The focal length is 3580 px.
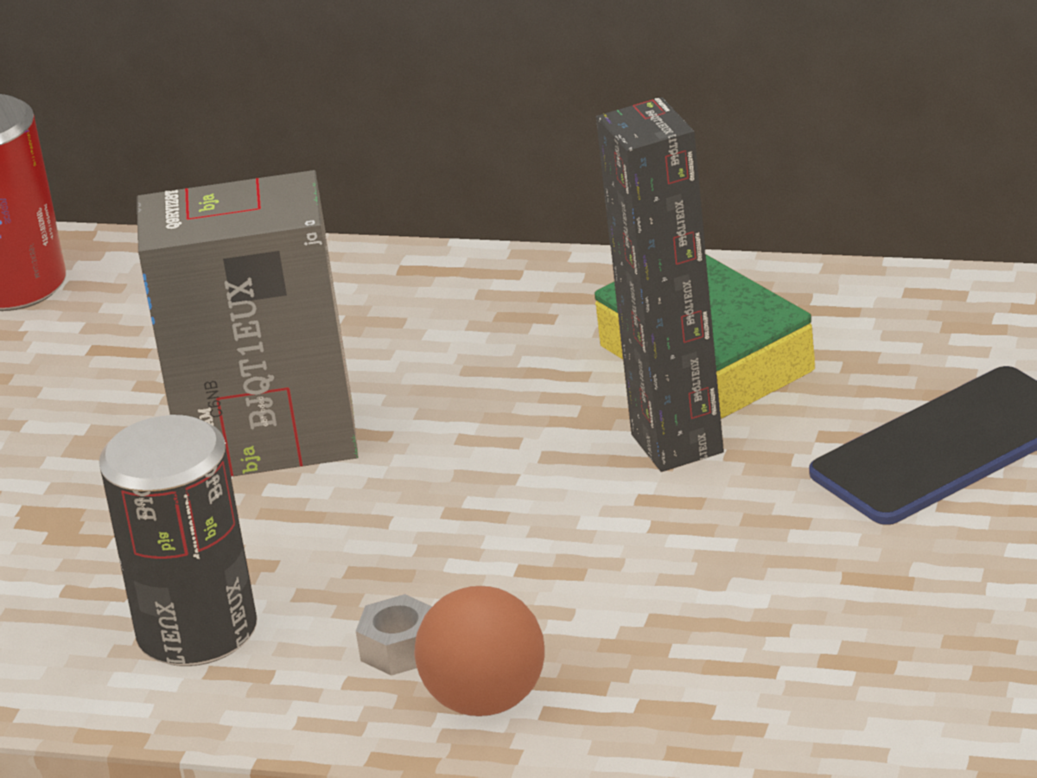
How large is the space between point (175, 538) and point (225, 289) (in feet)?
0.60

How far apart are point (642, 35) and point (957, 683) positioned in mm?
654

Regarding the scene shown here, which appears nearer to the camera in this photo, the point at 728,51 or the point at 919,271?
the point at 919,271

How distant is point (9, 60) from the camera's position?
2.47 metres

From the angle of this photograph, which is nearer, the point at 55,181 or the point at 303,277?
the point at 303,277

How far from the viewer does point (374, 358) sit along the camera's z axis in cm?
213.4

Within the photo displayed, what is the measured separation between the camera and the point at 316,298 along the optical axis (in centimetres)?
198.5

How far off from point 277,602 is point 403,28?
564 mm

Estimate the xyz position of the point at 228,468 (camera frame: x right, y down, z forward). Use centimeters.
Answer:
(-15.1, 4.1, 186.4)

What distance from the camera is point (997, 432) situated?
6.511 feet

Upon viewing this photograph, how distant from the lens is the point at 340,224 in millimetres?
2477

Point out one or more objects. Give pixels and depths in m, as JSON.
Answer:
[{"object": "ball", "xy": [480, 651], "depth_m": 1.795}, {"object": "box", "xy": [661, 283], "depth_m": 1.937}]

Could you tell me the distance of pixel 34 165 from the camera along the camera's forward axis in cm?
218.6

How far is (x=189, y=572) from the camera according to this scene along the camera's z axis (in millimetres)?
1862

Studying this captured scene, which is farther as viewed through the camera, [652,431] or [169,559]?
[652,431]

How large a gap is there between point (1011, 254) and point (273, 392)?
1.898 feet

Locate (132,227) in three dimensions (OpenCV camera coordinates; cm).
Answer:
(-24.7, -10.3, 229.5)

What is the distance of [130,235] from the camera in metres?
2.29
